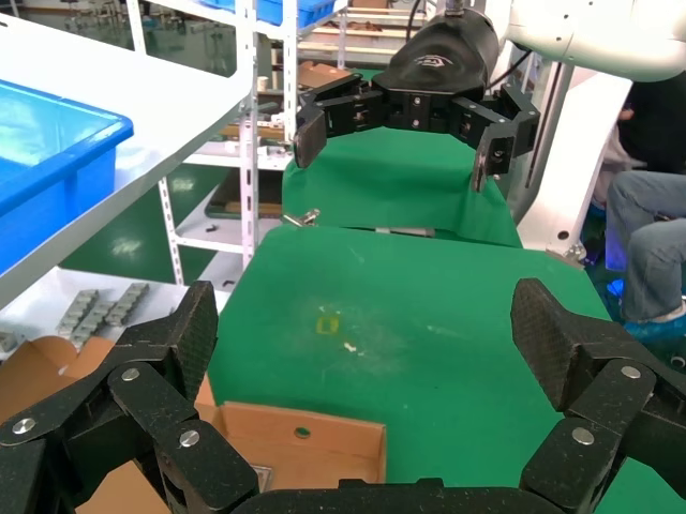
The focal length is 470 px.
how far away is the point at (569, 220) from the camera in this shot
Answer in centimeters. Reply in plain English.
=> The camera sees the point at (569, 220) at a depth of 193.6 cm.
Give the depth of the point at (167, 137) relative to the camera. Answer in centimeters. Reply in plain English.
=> The camera is separated from the point at (167, 137) by 53.0 cm.
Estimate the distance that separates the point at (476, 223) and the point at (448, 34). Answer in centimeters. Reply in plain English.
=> A string stretched from the point at (476, 223) to the point at (448, 34) would measure 104.8 cm.
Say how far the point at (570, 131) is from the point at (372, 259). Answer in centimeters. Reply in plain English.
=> Between the point at (570, 131) and the point at (372, 259), the distance is 128.4 cm.
